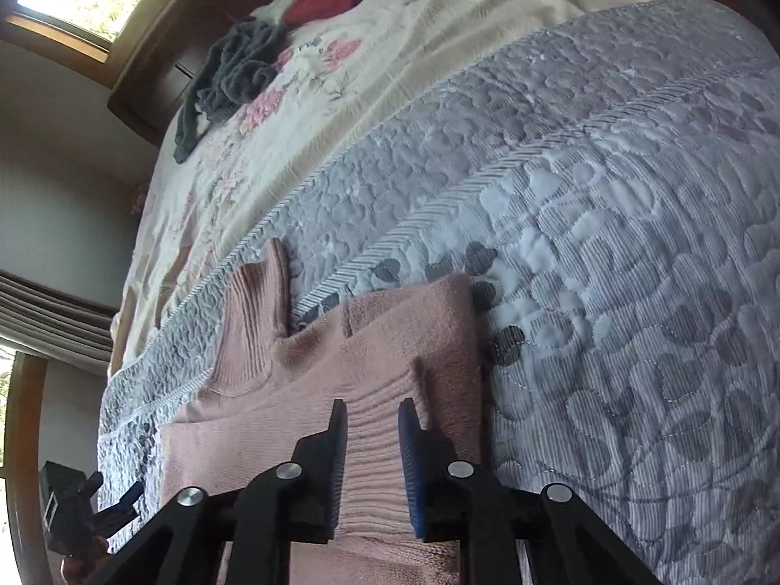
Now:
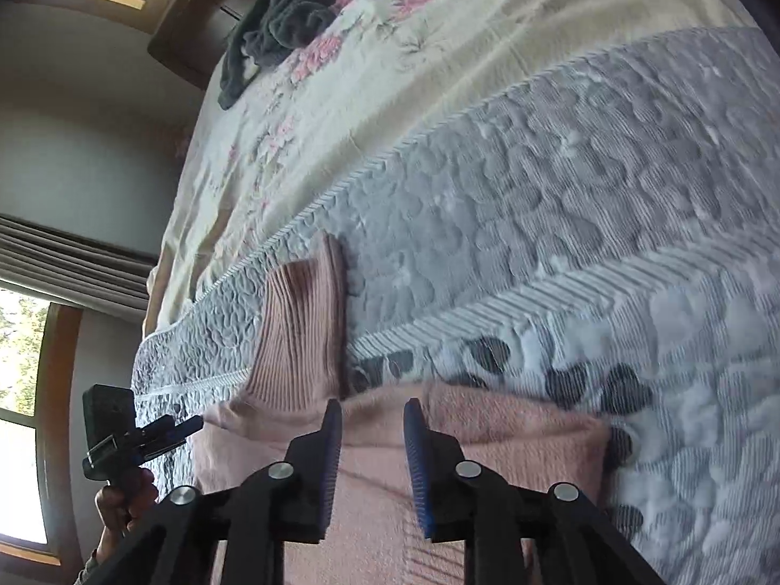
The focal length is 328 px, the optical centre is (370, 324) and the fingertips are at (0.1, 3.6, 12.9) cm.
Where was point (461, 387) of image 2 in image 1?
[369, 293]
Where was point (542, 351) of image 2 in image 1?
[420, 255]
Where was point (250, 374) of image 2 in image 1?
[214, 368]
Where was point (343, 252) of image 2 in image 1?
[286, 251]
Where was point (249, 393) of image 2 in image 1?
[213, 381]
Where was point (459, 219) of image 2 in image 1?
[362, 199]
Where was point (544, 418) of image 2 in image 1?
[426, 289]
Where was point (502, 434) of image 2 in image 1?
[398, 301]
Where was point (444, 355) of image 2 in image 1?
[358, 285]
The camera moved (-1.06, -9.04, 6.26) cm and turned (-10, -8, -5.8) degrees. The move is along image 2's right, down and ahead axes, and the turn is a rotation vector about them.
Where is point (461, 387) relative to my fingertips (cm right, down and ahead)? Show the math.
Same point in image 1: (369, 293)
Lens distortion: small
With the camera's turn undone = (369, 293) rotated by (10, 8, 5.8) degrees = (422, 235)
Parallax in y = 235 - 387 = -152 px
Pixels from centre = 235 - 324 = -89 px
Depth = (focal length × move down - pixels from centre × move ahead) / parallax = (328 × (-9.04) - (-89) × 6.26) / (-152) = (-2965.12 - (-557.14)) / (-152) = -2407.98 / (-152) = 15.8 cm
Right of the camera ≈ 4.6 cm
Down from the camera ≈ 3.2 cm
Offset = (right, down, depth) - fingertips = (4.6, 3.2, 15.8) - (0.1, 3.6, 12.9) = (4.5, -0.4, 2.9) cm
Between the fingers? no
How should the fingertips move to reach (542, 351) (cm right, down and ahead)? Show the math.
Same point in image 1: (420, 255)
Lens distortion: noticeable, but triangulation still works here
With the camera's turn undone = (420, 255) rotated by (10, 8, 5.8) degrees = (483, 197)
Parallax in y = 197 - 351 = -154 px
Pixels from centre = 197 - 324 = -127 px
Depth = (focal length × move down - pixels from centre × move ahead) / parallax = (328 × (-9.04) - (-127) × 6.26) / (-154) = (-2965.12 - (-795.02)) / (-154) = -2170.1 / (-154) = 14.1 cm
Right of the camera ≈ 8.1 cm
Down from the camera ≈ 1.3 cm
Offset = (right, down, depth) - fingertips = (8.1, 1.3, 14.1) - (0.1, 3.6, 12.9) = (8.0, -2.3, 1.2) cm
Between the fingers? no
